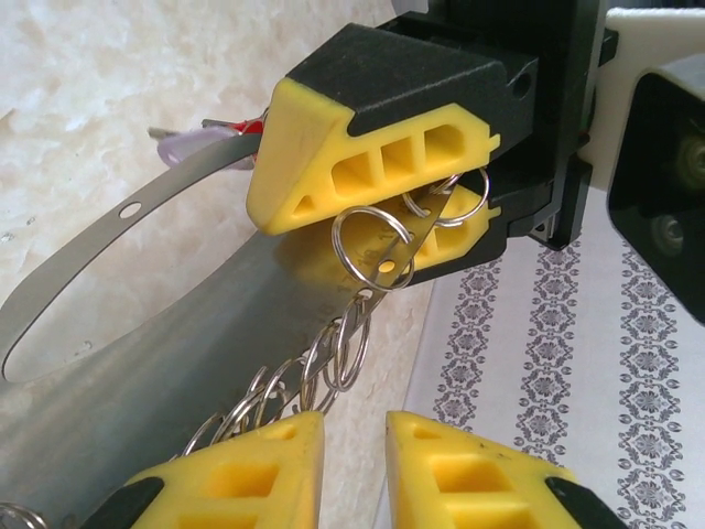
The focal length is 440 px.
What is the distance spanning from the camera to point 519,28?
10.7cm

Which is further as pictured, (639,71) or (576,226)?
(576,226)

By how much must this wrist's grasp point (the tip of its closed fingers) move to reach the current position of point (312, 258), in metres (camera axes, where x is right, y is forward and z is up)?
(-0.011, 0.023, 0.038)

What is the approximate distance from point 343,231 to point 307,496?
67 mm

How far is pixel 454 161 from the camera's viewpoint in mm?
108

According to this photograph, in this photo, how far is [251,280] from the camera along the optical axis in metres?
0.115

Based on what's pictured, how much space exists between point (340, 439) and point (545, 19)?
52.6cm

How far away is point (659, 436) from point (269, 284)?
66.9cm

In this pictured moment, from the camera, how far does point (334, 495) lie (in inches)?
21.11

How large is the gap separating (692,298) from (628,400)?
0.638m

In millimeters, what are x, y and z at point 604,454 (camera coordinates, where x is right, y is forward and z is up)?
(346, 590, -255)

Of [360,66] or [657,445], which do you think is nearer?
[360,66]

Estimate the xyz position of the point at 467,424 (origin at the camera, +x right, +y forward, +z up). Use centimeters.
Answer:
(18.3, 68.8, -24.8)

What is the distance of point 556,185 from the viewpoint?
0.420 ft

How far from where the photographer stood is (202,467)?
0.223 ft

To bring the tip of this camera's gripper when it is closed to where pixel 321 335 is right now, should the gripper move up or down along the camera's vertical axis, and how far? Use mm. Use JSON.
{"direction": "up", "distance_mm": 20}

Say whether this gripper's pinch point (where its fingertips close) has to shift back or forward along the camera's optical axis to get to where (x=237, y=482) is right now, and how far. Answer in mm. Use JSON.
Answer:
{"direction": "back", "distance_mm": 21}

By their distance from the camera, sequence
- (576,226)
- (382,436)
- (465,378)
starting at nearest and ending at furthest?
(576,226)
(382,436)
(465,378)

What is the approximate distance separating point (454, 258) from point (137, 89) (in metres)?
0.283

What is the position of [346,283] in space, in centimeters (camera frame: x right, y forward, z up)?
(-0.2, 10.8, -0.4)

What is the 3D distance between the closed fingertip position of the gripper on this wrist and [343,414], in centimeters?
48.1

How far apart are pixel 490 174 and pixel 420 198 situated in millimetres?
24

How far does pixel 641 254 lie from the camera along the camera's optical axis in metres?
0.102

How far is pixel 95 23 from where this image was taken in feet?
0.925

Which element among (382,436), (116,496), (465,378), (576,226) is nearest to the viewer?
(116,496)

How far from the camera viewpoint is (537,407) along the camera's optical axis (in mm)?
659
